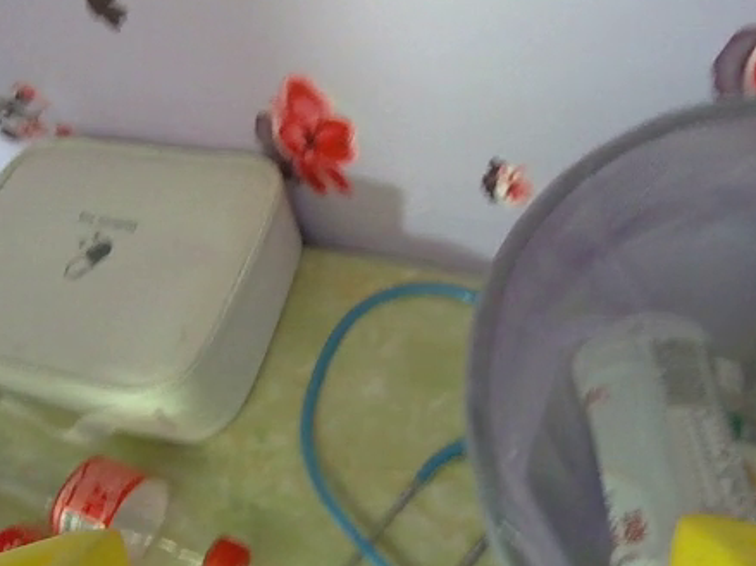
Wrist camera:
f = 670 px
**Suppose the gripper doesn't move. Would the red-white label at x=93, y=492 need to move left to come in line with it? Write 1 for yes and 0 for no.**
0

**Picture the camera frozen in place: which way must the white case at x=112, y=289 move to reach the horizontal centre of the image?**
right

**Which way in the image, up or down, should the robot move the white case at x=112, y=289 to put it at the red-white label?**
down

